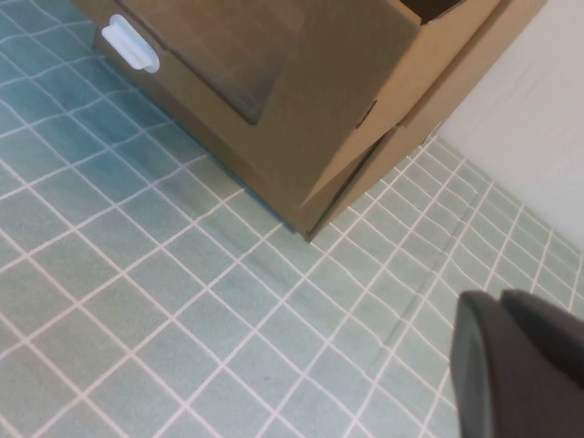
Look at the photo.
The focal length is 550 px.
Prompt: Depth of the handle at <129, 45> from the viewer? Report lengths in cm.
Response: 30.0

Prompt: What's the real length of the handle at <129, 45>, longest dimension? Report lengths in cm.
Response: 3.5

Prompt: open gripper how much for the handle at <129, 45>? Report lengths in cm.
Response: 1.6

